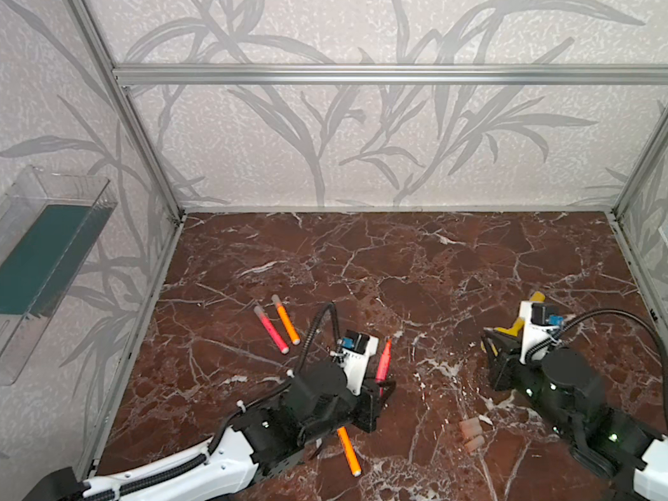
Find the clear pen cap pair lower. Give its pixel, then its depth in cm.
(470, 427), 87.1 cm
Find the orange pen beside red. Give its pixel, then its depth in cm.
(277, 300), 105.3 cm
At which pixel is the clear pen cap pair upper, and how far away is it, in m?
(468, 429), 0.870 m
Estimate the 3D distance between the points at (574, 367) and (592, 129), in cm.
72.4
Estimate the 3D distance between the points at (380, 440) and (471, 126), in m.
0.72
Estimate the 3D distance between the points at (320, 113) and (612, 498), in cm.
90.7
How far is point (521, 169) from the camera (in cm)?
120.0
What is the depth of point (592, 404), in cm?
58.5
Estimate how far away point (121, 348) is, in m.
1.03
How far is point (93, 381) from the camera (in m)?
0.93
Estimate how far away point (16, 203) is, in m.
0.73
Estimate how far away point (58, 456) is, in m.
0.84
